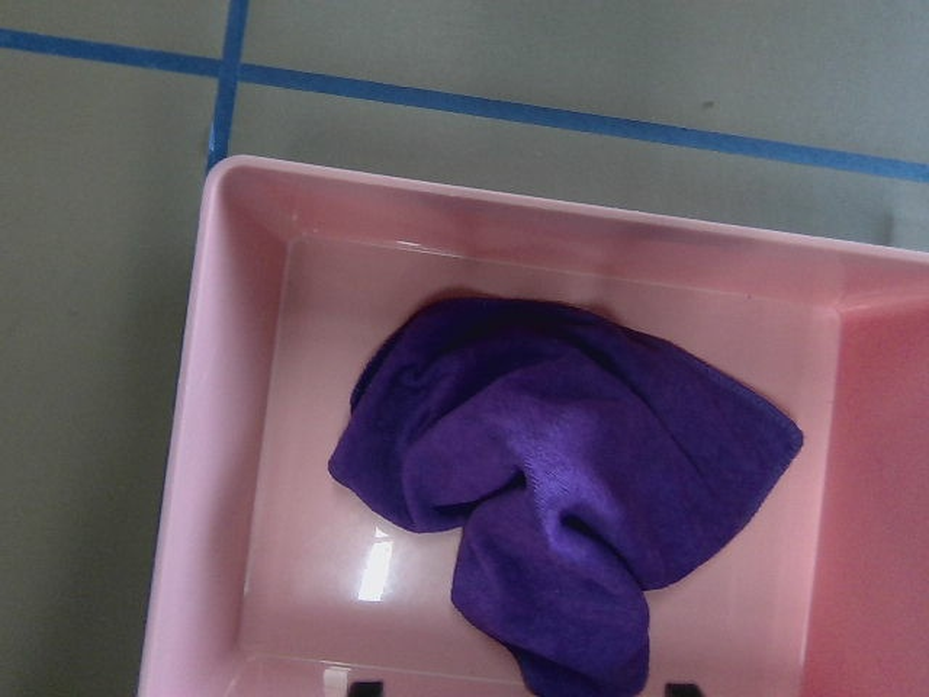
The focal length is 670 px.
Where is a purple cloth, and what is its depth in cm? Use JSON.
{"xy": [598, 461], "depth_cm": 31.5}
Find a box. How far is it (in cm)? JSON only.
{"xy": [288, 594], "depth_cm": 34.8}
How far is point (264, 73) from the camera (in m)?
0.356
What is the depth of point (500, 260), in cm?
35.4
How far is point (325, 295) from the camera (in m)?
0.349
